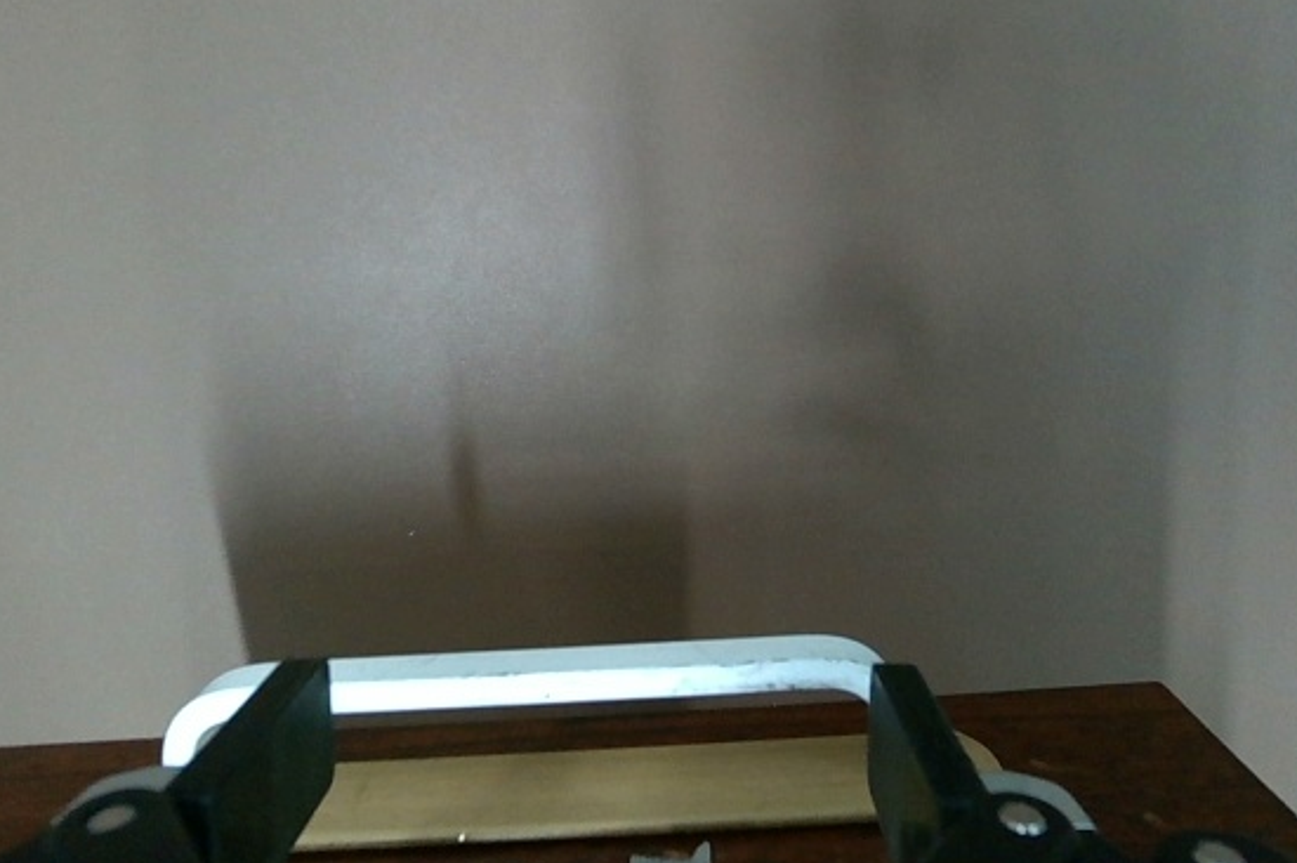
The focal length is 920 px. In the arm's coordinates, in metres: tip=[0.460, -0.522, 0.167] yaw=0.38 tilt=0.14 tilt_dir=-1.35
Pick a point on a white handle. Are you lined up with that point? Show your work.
White handle: pixel (524, 675)
Going straight down, the gripper lands at: (642, 403)
Offset right in the image ~ -0.021 m
Offset up in the image ~ -0.020 m
Image right, in the arm's axes = (cos(yaw), sin(yaw)) = (cos(0.38), sin(0.38)) = (0.929, 0.371)
Image up, in the arm's axes = (-sin(yaw), cos(yaw)) = (-0.371, 0.929)
Move = offset right * image right + offset up * image up = -0.021 * (0.929, 0.371) + (-0.020) * (-0.371, 0.929) = (-0.012, -0.026) m
Goal = tip + move = (0.460, -0.522) + (-0.012, -0.026) = (0.448, -0.548) m
Length of the move = sqrt((-0.012)**2 + (-0.026)**2) = 0.029 m
Lined up (within 0.02 m)? 0.029 >= 0.02, so no
